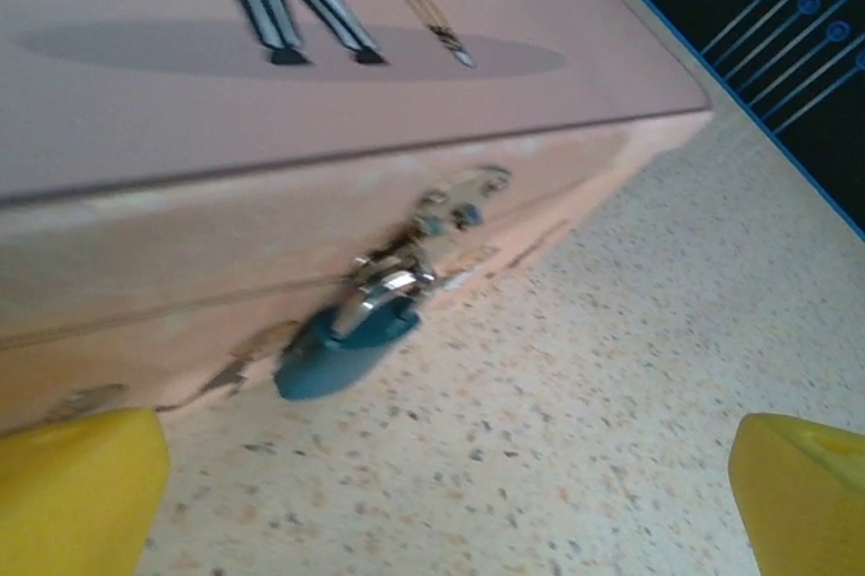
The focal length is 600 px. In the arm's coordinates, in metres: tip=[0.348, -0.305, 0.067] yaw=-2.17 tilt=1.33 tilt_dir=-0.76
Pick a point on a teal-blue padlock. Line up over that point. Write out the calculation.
Teal-blue padlock: at (349, 344)
Going straight down, the gripper lands at: (307, 543)
Error right in the image ≈ -0.012 m, after correcting for the viewing angle (in raw pixels, the point is right of the landing spot)
Error up in the image ≈ 0.025 m
Image right, in the arm's axes = (cos(yaw), sin(yaw)) = (cos(-2.17), sin(-2.17)) = (-0.564, -0.826)
Image up, in the arm's axes = (-sin(yaw), cos(yaw)) = (0.826, -0.564)
Move = error right × image right + error up × image up = -0.012 × (-0.564, -0.826) + 0.025 × (0.826, -0.564) = (0.027, -0.004) m
New position = tip + move = (0.348, -0.305) + (0.027, -0.004) = (0.375, -0.309) m
Distance to move = √(0.027² + (-0.004)²) = 0.027 m
Lined up already (within 0.02 m)? 0.027 ≥ 0.02, so no
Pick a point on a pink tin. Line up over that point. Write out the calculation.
Pink tin: at (178, 86)
Going straight down, the gripper lands at: (307, 543)
Error right in the image ≈ -0.054 m
Error up in the image ≈ 0.014 m
Image right, in the arm's axes = (cos(yaw), sin(yaw)) = (cos(-2.17), sin(-2.17)) = (-0.564, -0.826)
Image up, in the arm's axes = (-sin(yaw), cos(yaw)) = (0.826, -0.564)
Move = error right × image right + error up × image up = -0.054 × (-0.564, -0.826) + 0.014 × (0.826, -0.564) = (0.042, 0.037) m
New position = tip + move = (0.348, -0.305) + (0.042, 0.037) = (0.390, -0.268) m
Distance to move = √(0.042² + 0.037²) = 0.056 m
Lined up already (within 0.02 m)? 0.056 ≥ 0.02, so no
